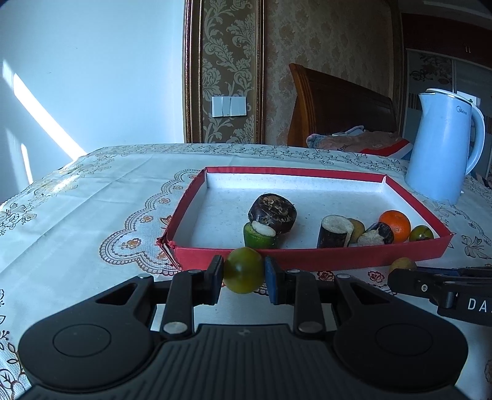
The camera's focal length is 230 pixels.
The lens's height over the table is 5.9 in.
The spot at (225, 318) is 0.0 in above the table.
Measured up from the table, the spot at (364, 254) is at 0.9 in.
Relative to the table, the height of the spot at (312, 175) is 1.0 in.
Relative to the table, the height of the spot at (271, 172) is 1.2 in.
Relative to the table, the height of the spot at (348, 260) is 0.7 in.
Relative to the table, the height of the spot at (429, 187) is 0.8 in.
